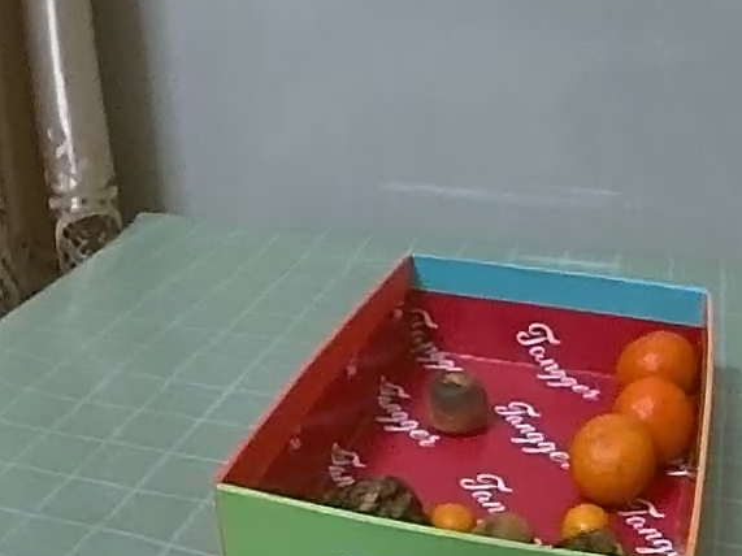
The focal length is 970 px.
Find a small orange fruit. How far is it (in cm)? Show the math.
Pixel: (608, 454)
Edge pixels: (613, 413), (613, 504)
Size in the image = 504 − 413 = 91 px
Physical size ≈ 3.9 cm
Distance from the camera = focal length × physical size ÷ size in the image = 970 × 3.9 ÷ 91 = 41.6 cm
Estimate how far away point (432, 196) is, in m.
0.775
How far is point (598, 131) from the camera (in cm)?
69.8
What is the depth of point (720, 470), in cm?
43.7
